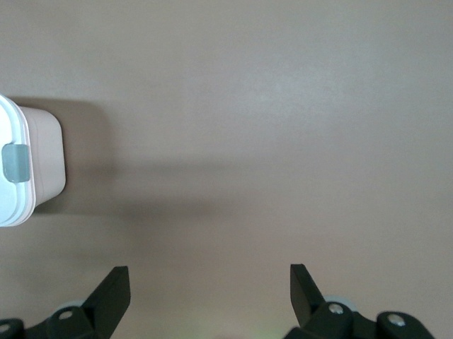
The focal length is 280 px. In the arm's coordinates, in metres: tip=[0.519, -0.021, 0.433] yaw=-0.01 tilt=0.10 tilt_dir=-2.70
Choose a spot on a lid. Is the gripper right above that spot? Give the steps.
Lid: pixel (16, 192)
Spot straight below the gripper: (238, 166)
Offset right in the picture ≈ -0.338 m
Offset up in the picture ≈ -0.013 m
Picture right, in the arm's axes = (cos(yaw), sin(yaw)) = (cos(-0.01), sin(-0.01)) = (1.000, -0.010)
Picture up, in the arm's axes = (-sin(yaw), cos(yaw)) = (0.010, 1.000)
Move = offset right · picture right + offset up · picture up = -0.338 · (1.000, -0.010) + (-0.013) · (0.010, 1.000) = (-0.338, -0.010) m
Goal = tip + move = (0.519, -0.021) + (-0.338, -0.010) = (0.181, -0.031) m
Distance to move = √((-0.338)² + (-0.010)²) = 0.338 m
Lined up (within 0.02 m)? 0.338 ≥ 0.02, so no
